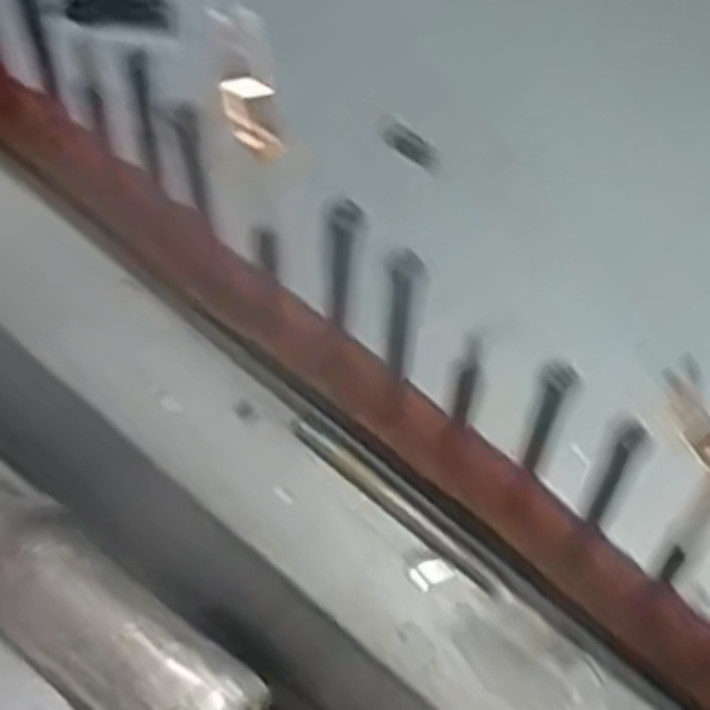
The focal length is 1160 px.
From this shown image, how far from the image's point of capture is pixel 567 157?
1149mm

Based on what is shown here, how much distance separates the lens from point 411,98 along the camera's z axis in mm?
1113

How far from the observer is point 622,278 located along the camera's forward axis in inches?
46.76

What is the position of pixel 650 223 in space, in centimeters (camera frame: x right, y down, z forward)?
(29.7, -13.2, 116.3)

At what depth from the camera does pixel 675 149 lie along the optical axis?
3.723 ft

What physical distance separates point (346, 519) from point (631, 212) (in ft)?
1.90

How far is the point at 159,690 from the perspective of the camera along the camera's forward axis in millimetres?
784

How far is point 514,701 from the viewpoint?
664 millimetres

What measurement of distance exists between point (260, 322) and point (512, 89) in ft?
1.58

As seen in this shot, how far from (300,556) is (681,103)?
639 millimetres

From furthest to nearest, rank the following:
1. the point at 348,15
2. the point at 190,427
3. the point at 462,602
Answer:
the point at 348,15
the point at 190,427
the point at 462,602

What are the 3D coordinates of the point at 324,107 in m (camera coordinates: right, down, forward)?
(-0.026, -0.224, 1.098)

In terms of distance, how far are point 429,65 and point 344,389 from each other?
47.3 centimetres

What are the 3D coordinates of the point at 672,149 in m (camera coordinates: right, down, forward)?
(0.310, -0.200, 1.136)

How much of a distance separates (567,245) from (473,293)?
4.22 inches

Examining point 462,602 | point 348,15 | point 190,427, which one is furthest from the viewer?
point 348,15

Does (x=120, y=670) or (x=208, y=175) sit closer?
(x=208, y=175)

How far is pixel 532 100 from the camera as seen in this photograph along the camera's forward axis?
112.6 centimetres

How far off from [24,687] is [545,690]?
390 millimetres

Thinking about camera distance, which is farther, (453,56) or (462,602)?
(453,56)

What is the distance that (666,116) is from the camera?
112.5 centimetres

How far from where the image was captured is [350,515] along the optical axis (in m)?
0.72

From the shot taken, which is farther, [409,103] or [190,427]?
[409,103]
